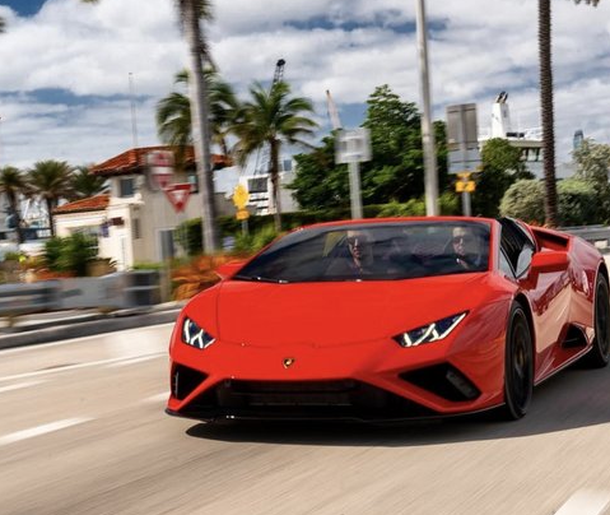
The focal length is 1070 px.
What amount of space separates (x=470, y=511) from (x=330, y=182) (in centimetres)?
6487

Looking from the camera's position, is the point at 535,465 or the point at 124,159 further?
the point at 124,159

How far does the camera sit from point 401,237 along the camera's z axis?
6.39m

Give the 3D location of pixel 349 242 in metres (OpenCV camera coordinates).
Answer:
(0.27, -0.09, 6.50)

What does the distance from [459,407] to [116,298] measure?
10.1 m

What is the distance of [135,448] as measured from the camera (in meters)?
5.55

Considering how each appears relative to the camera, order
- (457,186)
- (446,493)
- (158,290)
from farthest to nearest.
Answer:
(457,186), (158,290), (446,493)

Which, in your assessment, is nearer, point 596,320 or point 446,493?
point 446,493

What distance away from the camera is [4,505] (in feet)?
14.7

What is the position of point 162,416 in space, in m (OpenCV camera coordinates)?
(-0.87, 0.96, 6.47)

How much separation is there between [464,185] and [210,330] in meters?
18.9

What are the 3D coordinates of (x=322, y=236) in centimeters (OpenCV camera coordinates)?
(11, -13, 666)

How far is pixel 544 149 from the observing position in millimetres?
36154

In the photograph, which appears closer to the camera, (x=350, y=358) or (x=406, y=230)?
(x=350, y=358)

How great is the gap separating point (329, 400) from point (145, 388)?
10.2ft

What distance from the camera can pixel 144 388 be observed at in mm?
7824

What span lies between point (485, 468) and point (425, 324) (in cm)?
78

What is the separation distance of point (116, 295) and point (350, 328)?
10.0 m

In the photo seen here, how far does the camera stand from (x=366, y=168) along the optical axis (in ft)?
224

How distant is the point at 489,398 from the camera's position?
5326 millimetres

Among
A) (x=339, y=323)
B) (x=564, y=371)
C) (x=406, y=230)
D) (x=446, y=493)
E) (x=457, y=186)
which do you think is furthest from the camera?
(x=457, y=186)

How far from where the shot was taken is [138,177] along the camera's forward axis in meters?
65.3

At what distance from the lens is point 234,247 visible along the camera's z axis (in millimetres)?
23203
